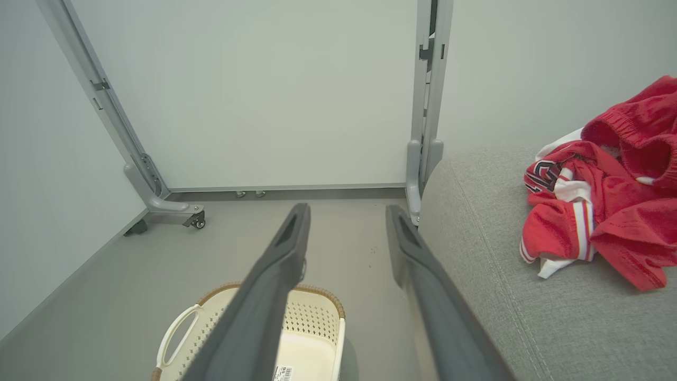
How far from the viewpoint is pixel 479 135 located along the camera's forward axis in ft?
2.56

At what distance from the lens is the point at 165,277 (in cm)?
76.3

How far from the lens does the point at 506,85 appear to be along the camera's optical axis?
0.70 meters

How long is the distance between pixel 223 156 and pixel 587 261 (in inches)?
37.73

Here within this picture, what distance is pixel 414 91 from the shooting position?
2.413ft

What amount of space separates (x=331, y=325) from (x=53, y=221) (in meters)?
0.76

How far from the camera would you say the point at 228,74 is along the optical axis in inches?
29.96

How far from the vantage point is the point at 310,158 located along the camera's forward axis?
88.9cm

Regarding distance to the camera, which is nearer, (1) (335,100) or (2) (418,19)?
(2) (418,19)

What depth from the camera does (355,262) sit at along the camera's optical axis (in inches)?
28.83

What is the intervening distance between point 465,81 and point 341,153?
41.5 cm

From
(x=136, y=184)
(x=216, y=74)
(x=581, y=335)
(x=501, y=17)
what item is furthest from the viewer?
(x=136, y=184)

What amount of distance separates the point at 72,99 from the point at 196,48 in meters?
0.36

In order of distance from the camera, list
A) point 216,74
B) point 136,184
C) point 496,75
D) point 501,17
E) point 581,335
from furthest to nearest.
point 136,184
point 216,74
point 496,75
point 501,17
point 581,335

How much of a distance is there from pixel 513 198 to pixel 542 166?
2.46 inches

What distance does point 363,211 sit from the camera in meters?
0.91

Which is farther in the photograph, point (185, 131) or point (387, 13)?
point (185, 131)

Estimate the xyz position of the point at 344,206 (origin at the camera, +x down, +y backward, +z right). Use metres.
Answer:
(0.065, -0.947, 0.023)

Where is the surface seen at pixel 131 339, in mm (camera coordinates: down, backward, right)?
(370, -610, -505)

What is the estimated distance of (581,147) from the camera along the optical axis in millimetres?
275

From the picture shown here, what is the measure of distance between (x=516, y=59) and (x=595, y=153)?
20.99 inches

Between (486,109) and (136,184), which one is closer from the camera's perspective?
(486,109)

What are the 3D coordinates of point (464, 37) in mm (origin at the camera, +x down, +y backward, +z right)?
(-383, -647, 320)
